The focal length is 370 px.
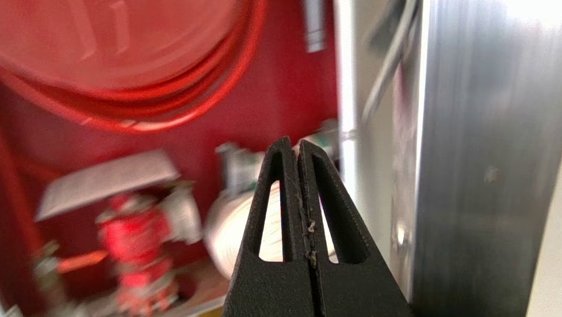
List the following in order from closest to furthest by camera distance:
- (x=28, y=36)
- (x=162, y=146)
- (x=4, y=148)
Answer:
(x=28, y=36) < (x=4, y=148) < (x=162, y=146)

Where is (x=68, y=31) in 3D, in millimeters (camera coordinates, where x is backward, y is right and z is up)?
(-449, -263, 157)

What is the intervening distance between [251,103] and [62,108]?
339 millimetres

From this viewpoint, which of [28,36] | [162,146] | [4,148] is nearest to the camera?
[28,36]

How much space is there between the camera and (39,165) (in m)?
0.616

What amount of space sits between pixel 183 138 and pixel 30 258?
330 millimetres

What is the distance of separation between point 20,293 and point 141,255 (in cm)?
20.8

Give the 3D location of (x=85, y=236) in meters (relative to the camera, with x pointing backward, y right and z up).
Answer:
(-0.665, -0.357, -0.143)

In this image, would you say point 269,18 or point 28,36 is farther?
point 269,18

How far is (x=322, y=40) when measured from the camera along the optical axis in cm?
67.9

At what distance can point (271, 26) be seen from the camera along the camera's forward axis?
69.5cm

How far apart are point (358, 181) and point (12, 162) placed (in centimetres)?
58.2

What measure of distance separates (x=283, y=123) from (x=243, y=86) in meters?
0.121

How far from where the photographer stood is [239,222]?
2.224 ft

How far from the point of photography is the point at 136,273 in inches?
24.86

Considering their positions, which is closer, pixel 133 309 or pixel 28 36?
pixel 28 36

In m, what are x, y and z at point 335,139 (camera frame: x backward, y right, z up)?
(-0.756, 0.109, 0.038)

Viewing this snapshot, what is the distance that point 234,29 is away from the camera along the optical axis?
53.5cm

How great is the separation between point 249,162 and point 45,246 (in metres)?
0.385

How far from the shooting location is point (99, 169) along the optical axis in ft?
2.039

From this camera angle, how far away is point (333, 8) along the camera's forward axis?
2.175 ft

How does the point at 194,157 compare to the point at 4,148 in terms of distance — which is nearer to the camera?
the point at 4,148

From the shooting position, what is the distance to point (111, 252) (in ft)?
2.116
